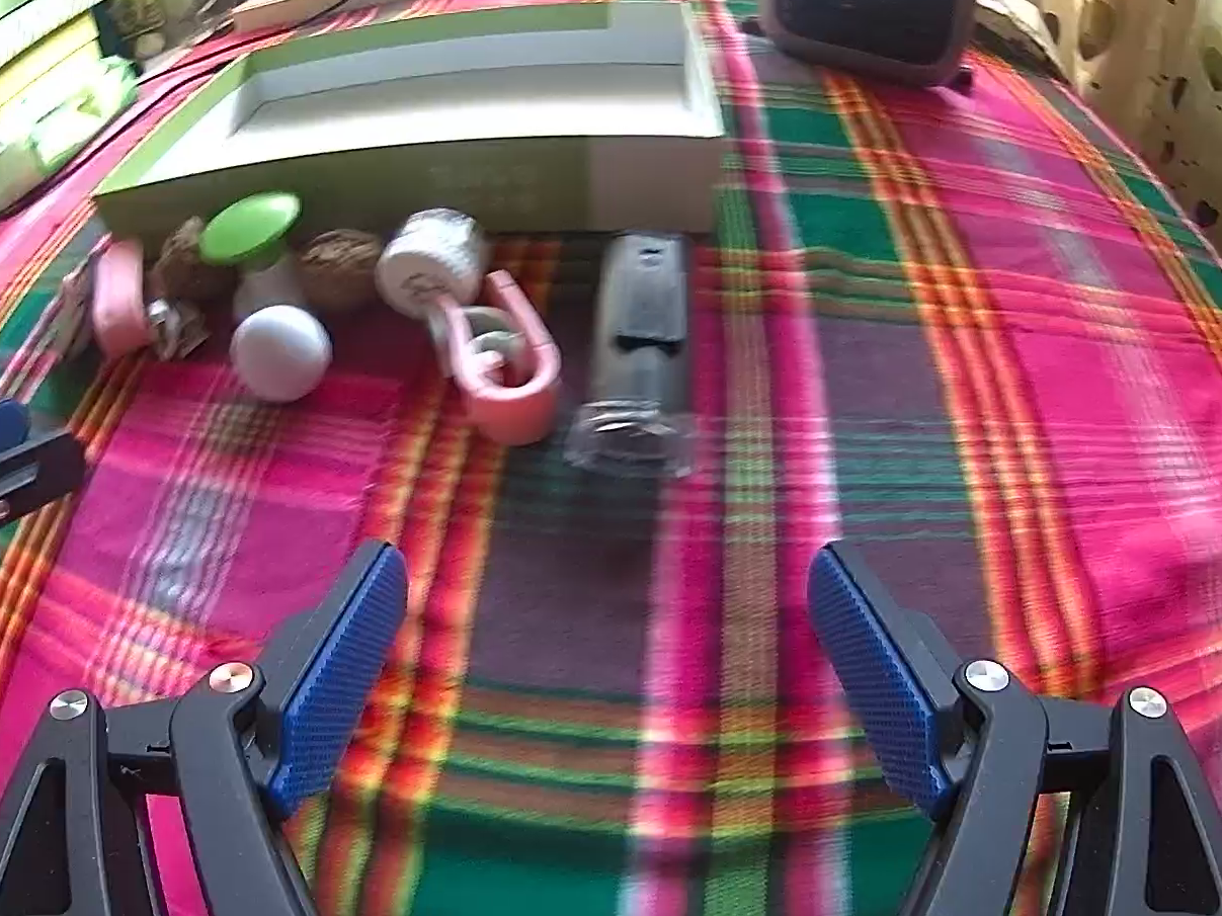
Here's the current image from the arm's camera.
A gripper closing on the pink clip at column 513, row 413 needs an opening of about 2.4 cm.
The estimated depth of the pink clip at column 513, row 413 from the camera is 13.5 cm.
